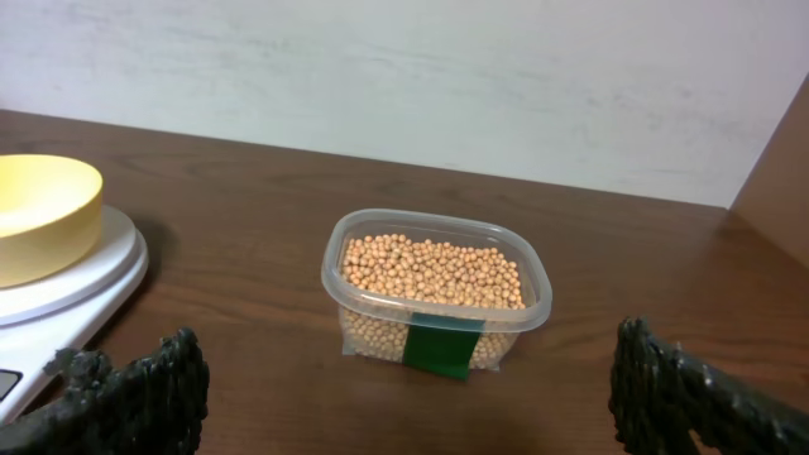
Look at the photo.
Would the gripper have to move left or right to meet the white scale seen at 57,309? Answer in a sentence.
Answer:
To bring the tool in line with the white scale seen at 57,309, nudge it left.
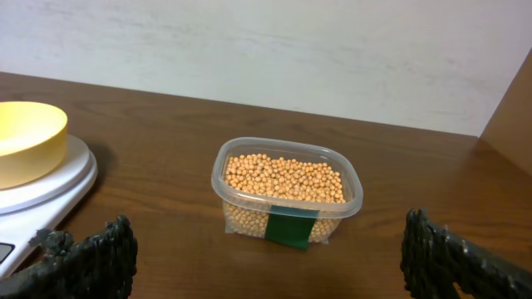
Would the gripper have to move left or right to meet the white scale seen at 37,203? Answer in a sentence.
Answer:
To bring the tool in line with the white scale seen at 37,203, nudge it left.
